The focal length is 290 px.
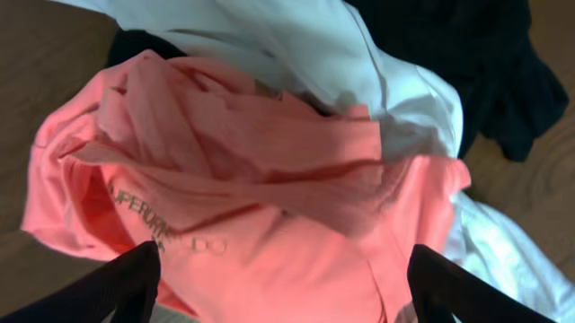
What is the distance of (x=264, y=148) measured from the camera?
0.138m

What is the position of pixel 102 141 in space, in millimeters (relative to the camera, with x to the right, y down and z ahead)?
(-94, -10, 150)

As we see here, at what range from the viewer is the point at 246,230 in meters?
0.137

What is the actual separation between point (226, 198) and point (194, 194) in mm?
16

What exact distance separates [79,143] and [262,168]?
0.350ft

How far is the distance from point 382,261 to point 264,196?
0.066 m

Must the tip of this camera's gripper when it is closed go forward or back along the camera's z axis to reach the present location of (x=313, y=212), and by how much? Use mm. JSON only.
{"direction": "forward", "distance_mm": 37}

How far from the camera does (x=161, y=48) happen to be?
175 mm

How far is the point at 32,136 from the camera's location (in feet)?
0.657

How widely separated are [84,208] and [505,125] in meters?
0.280

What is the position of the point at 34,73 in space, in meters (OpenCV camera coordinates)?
(-0.176, -0.061, 0.203)

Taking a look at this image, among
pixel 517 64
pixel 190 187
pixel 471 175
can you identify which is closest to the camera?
pixel 190 187

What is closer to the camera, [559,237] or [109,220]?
[109,220]

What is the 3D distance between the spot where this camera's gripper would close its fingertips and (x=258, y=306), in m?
0.068

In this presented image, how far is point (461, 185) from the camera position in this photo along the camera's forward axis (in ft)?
0.459

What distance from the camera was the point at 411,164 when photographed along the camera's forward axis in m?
0.140

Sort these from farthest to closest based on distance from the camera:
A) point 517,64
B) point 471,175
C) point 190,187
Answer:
point 471,175, point 517,64, point 190,187

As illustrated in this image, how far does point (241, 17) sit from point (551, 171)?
275 mm

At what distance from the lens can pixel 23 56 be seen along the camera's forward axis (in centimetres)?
20.3

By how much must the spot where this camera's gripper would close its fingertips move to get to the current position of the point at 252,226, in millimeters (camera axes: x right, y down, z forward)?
(-15, -4, 42)

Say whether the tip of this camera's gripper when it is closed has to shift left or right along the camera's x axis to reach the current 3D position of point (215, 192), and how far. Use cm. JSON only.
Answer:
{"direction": "left", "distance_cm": 3.2}

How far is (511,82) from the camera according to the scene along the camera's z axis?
196 mm

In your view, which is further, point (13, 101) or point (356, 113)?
point (13, 101)

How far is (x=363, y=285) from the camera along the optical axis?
144 millimetres

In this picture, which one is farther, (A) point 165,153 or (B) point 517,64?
(B) point 517,64

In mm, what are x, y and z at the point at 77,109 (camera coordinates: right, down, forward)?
(-127, -31, 177)

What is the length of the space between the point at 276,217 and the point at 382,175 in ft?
0.179
